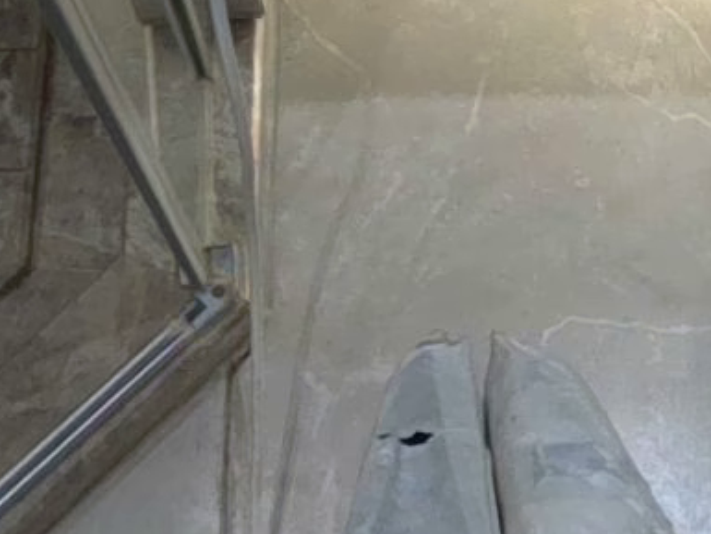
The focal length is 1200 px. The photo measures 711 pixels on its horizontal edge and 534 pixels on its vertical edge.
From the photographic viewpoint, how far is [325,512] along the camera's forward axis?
0.64m

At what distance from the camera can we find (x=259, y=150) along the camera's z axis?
0.70 m

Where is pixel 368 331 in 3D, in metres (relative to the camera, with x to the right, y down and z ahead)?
(0.006, 0.037, 0.671)

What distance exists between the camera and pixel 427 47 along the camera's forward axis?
2.394ft

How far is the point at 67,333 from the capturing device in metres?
0.65

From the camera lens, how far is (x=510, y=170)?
69.9 centimetres

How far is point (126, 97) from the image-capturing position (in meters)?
0.48

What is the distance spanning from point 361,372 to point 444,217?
102 millimetres

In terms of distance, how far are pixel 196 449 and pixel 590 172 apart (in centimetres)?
27.0

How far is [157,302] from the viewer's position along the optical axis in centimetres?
64.5

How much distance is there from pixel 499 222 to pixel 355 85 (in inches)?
4.70

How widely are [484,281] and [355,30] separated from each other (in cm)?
17.4

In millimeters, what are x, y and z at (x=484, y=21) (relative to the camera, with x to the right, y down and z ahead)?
(75, -142, 733)

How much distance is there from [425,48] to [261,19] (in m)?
0.10

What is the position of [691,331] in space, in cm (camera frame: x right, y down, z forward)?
(18.2, 3.6, 65.7)

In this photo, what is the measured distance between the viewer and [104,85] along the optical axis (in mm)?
432

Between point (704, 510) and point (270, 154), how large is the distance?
313 millimetres

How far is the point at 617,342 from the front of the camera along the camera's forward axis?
658 millimetres
